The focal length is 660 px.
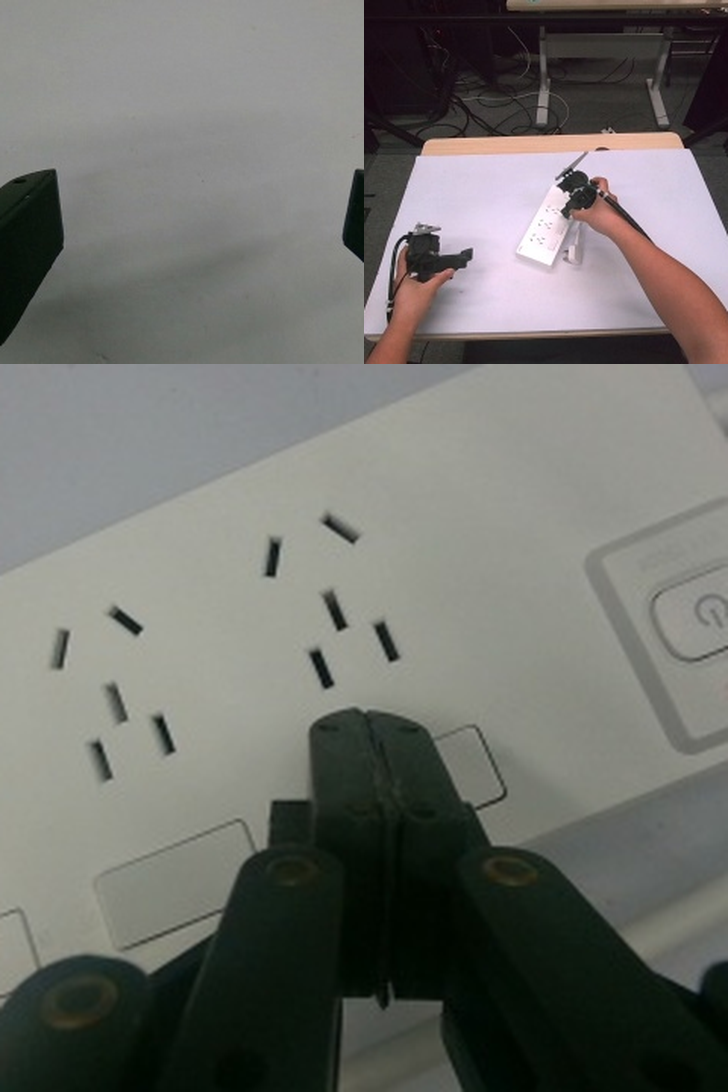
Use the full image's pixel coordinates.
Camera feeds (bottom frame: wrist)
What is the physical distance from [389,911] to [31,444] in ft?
0.48

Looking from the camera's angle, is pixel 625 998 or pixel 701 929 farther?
pixel 701 929

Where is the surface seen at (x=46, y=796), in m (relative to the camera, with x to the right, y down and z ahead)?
(-0.058, 0.013, 0.117)

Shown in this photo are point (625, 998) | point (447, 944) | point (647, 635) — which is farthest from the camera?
point (647, 635)

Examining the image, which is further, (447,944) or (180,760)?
(180,760)

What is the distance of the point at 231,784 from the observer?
116 millimetres

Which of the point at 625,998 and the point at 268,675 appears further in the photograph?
the point at 268,675

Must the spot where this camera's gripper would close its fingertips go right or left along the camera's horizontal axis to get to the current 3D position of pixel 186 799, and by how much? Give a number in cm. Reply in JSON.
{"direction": "left", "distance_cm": 3.0}

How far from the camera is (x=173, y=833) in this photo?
115 mm

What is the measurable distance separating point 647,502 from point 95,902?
0.398ft

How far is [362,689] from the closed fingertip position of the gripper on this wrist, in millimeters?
14

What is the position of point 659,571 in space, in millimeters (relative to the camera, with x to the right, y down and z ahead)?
(51, -27, 118)

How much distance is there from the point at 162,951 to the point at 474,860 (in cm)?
6.6

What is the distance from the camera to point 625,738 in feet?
0.38

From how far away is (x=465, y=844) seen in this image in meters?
0.08

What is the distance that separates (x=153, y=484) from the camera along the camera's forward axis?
15.2 centimetres

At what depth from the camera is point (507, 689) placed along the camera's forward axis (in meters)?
0.12

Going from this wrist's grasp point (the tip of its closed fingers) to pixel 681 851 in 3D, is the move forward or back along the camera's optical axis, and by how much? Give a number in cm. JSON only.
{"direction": "forward", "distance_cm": 2.2}

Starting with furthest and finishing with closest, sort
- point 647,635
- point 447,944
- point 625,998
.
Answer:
point 647,635 → point 447,944 → point 625,998

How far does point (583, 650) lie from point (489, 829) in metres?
0.04

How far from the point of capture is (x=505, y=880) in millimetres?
70

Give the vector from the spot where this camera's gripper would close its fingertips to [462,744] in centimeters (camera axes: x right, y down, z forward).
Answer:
(1.8, -0.4, 0.3)

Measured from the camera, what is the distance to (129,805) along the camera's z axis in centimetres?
11.6

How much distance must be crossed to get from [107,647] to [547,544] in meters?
0.08

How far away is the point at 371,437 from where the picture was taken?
0.413ft

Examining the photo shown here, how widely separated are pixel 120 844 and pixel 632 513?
4.29 inches

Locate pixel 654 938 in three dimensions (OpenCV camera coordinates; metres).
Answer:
(0.048, 0.035, 0.115)
